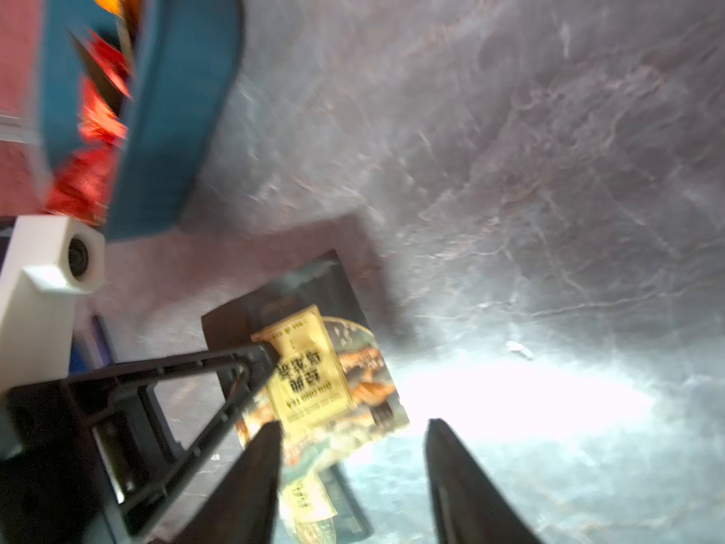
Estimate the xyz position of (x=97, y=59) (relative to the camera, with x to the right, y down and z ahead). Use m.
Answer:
(-0.221, -0.165, 0.241)

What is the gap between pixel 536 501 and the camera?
0.504 ft

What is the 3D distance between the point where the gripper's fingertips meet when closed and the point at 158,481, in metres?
0.084

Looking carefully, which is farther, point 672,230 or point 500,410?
point 500,410

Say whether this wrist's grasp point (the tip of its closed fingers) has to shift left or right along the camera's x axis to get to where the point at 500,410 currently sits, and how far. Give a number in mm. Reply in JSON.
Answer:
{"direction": "right", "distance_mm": 72}

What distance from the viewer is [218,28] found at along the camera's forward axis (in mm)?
186

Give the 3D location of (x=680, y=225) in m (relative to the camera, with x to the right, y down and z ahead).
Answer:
(0.113, -0.016, 0.113)

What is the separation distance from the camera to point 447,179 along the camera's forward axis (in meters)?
0.152

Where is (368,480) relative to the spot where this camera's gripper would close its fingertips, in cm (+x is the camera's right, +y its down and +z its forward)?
(0.7, 8.2, 11.3)

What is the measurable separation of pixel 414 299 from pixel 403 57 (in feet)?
0.383

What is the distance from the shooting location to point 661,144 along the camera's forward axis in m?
0.112

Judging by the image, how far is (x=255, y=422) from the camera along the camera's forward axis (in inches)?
6.00

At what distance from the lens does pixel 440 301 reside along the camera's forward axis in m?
0.164

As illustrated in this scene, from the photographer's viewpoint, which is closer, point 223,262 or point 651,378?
point 651,378

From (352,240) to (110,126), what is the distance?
0.256 m

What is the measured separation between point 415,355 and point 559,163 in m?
0.111

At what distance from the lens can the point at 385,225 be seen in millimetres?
174

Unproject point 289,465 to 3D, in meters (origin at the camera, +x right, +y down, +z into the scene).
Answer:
(-0.037, 0.090, 0.153)

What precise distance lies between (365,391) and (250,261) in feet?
0.473

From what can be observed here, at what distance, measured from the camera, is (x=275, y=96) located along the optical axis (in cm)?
20.3

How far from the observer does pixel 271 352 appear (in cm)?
15.1

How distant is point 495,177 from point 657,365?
9.3 centimetres

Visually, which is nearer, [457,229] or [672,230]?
[672,230]

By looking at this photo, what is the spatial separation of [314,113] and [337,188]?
4.6 cm

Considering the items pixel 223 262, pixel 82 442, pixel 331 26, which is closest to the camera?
pixel 82 442

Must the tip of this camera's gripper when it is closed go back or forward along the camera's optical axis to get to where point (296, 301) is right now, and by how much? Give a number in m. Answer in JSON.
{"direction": "forward", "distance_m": 0.063}

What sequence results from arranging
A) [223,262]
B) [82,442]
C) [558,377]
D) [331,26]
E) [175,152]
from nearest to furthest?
[82,442]
[558,377]
[331,26]
[175,152]
[223,262]
